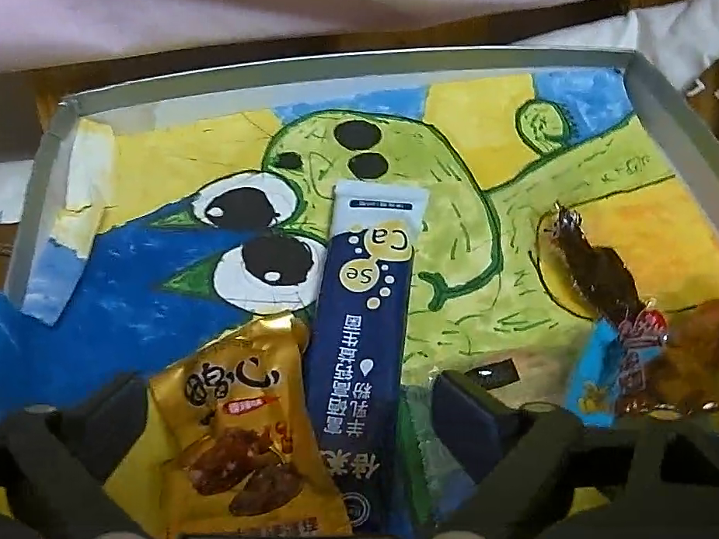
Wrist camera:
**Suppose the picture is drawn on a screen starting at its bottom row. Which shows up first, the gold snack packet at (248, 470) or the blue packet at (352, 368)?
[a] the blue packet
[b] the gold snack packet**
b

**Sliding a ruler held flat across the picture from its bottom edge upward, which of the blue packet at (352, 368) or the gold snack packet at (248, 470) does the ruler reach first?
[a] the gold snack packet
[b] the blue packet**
a

